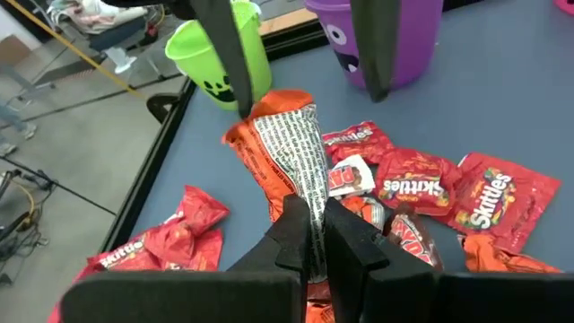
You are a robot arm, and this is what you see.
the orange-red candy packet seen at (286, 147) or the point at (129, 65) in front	the orange-red candy packet seen at (286, 147)
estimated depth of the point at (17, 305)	160.6 cm
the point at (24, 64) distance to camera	419.4 cm
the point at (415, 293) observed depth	4.1 cm
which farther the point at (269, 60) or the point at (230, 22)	the point at (269, 60)
